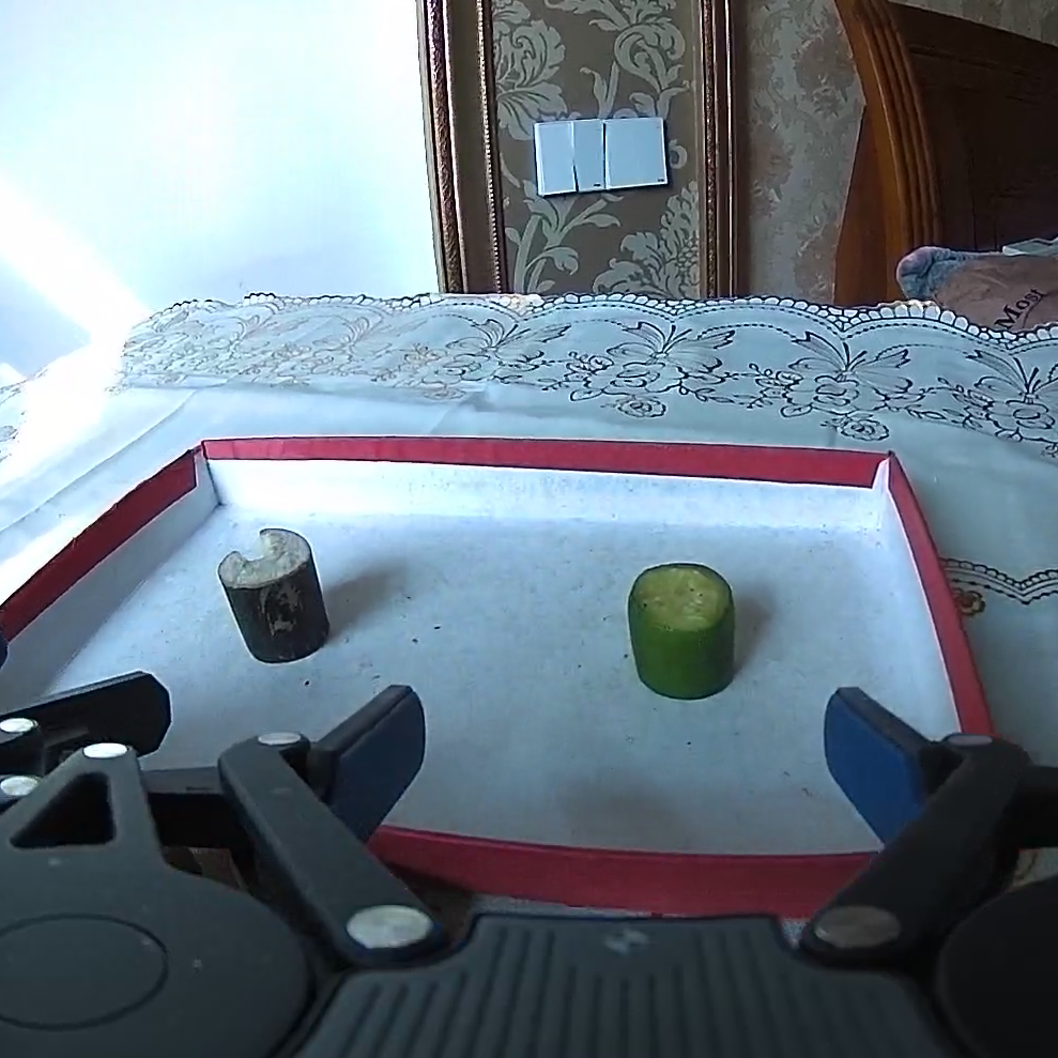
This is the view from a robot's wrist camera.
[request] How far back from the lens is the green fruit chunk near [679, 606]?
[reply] The distance between the lens and the green fruit chunk near [679, 606] is 23.0 cm.
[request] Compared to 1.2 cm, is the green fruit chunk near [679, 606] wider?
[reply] Yes
